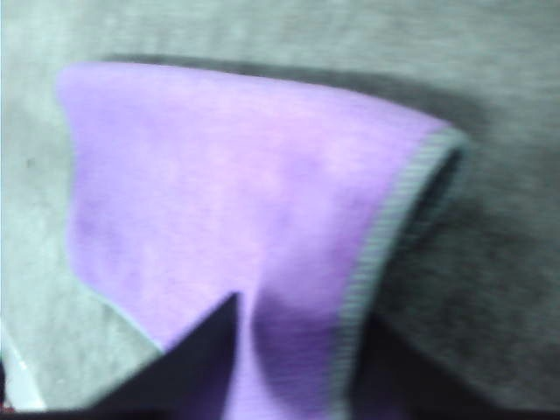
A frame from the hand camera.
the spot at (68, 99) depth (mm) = 223
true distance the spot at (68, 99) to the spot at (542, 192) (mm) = 232
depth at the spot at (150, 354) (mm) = 210
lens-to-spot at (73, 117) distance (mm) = 226
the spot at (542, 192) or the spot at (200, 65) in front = spot at (542, 192)
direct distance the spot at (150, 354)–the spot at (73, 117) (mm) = 139
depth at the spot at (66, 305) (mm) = 293
